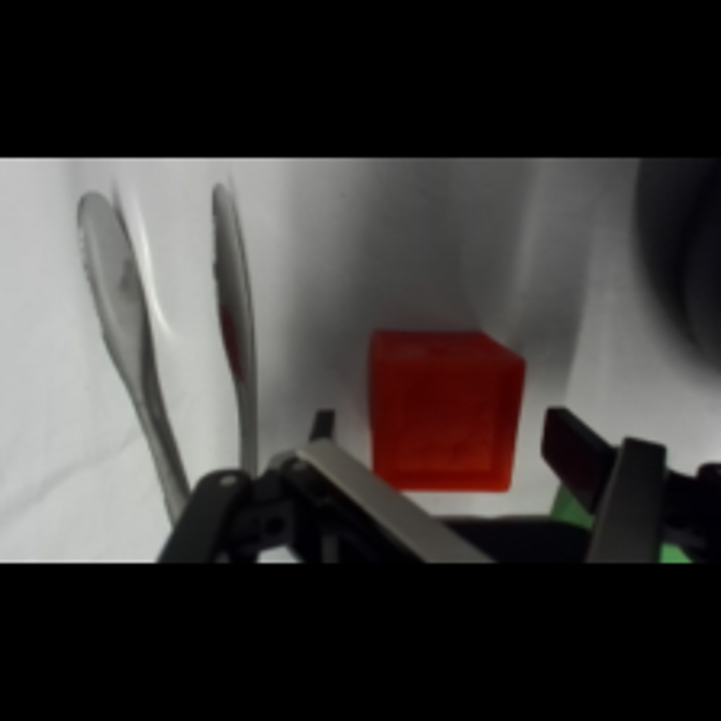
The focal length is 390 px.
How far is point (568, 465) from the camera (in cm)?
13.1
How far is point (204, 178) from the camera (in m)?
0.172
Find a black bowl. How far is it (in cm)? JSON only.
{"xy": [683, 243], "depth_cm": 18.0}
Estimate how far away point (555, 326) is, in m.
0.190
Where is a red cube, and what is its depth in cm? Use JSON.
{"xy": [445, 410], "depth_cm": 14.9}
